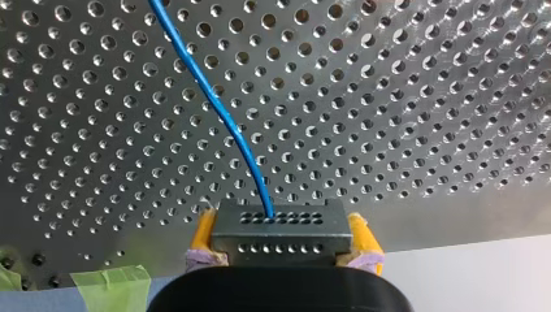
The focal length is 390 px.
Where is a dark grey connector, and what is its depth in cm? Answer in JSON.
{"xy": [280, 230], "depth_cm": 10.5}
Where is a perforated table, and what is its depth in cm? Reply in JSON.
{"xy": [421, 130], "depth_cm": 28.7}
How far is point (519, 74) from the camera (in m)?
0.26
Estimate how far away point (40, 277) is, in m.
0.36
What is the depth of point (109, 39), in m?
0.24
